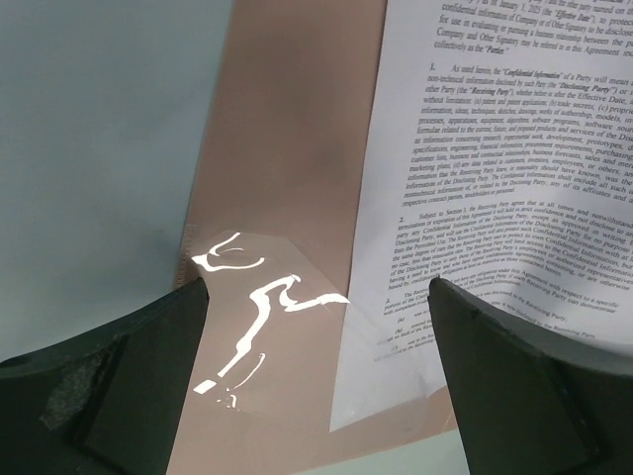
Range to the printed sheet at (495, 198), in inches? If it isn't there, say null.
Somewhere near 8.0 inches.
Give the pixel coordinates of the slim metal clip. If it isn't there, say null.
null
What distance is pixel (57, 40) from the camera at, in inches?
Depth: 3.8 inches.
